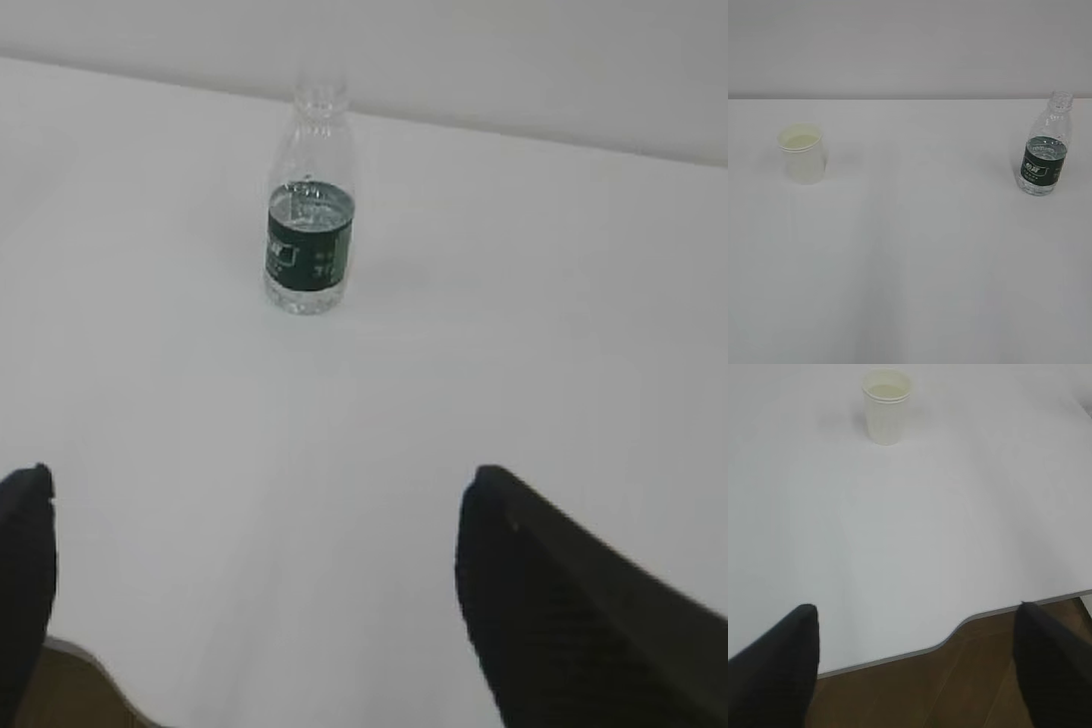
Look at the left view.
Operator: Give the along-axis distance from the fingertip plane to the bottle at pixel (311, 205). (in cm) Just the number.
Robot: 36.6
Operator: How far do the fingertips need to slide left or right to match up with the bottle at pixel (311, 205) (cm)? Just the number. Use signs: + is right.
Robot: +4.4
